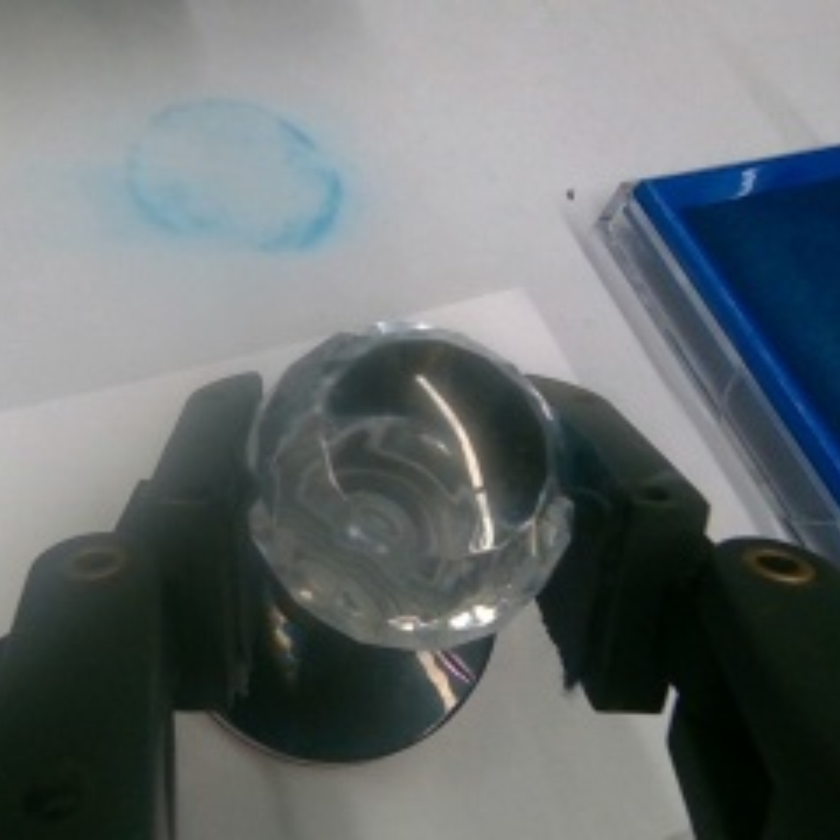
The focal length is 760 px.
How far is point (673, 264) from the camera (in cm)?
16.8
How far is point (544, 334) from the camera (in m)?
0.169
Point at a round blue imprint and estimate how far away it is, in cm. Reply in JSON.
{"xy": [232, 180], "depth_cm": 17.2}
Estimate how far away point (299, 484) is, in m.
0.085
